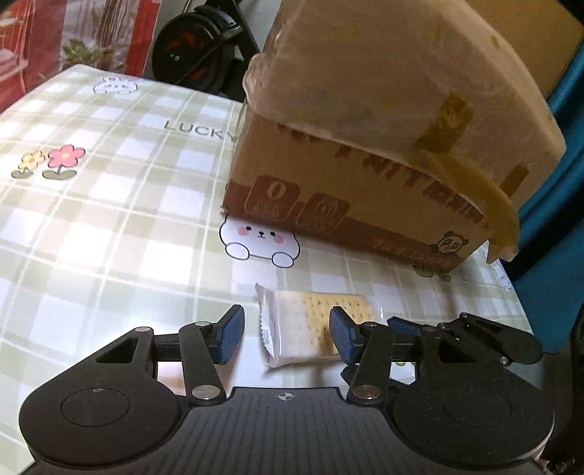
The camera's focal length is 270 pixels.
point (375, 361) z-depth	7.7 cm
point (387, 277) z-depth	27.5 cm
point (199, 122) z-depth	30.7 cm
